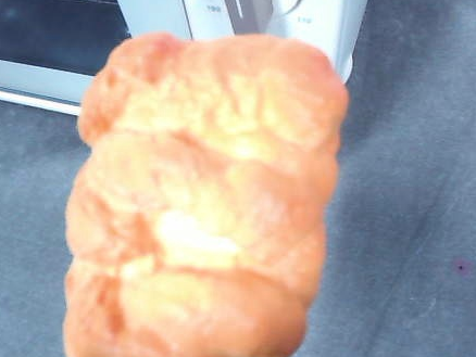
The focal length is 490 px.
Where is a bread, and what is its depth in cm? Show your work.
Location: (200, 215)
Endpoints: (70, 253), (317, 290)
Size in the image = √((317 - 70)² + (290 - 253)²) = 250 px
Physical size ≈ 4.5 cm
Distance = focal length · physical size / size in the image = 490 · 4.5 / 250 = 8.8 cm
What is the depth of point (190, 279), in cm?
8.1
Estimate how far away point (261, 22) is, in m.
0.18
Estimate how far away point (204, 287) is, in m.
0.08
